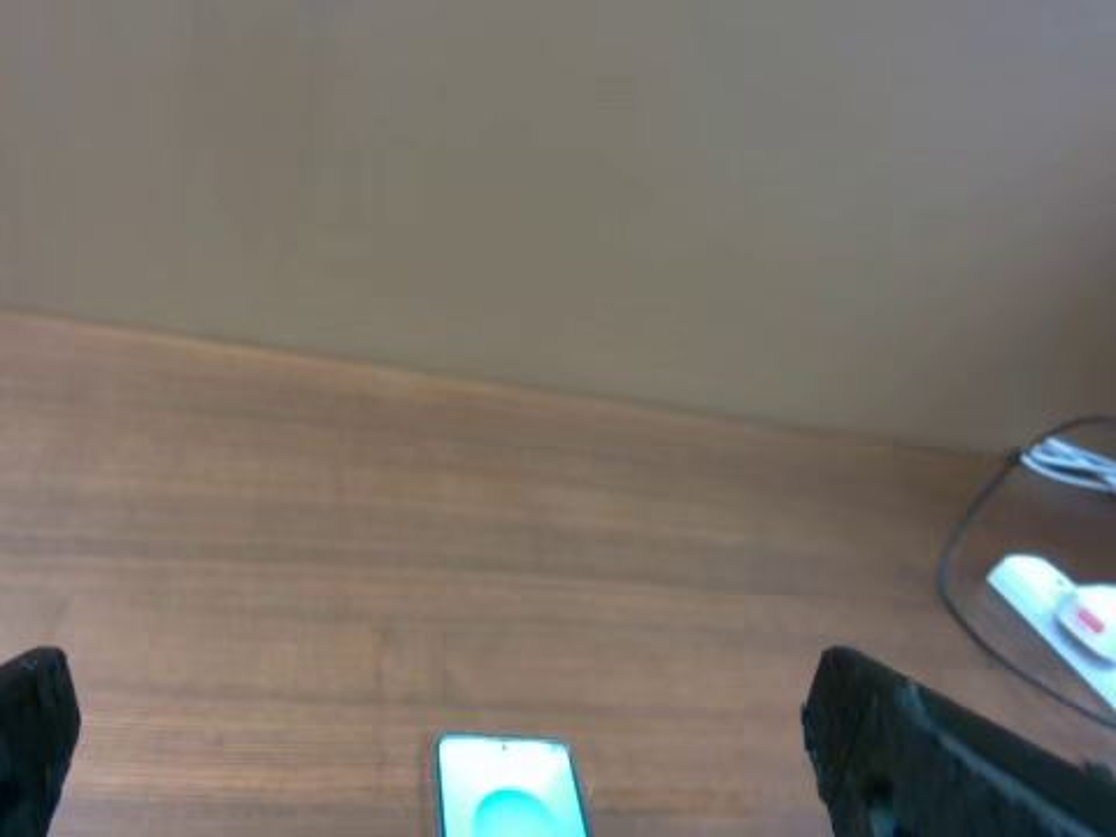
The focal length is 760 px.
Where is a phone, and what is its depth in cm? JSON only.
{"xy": [505, 777], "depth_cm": 35.6}
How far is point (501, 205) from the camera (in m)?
0.583
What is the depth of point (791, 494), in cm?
64.5
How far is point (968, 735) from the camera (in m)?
0.069
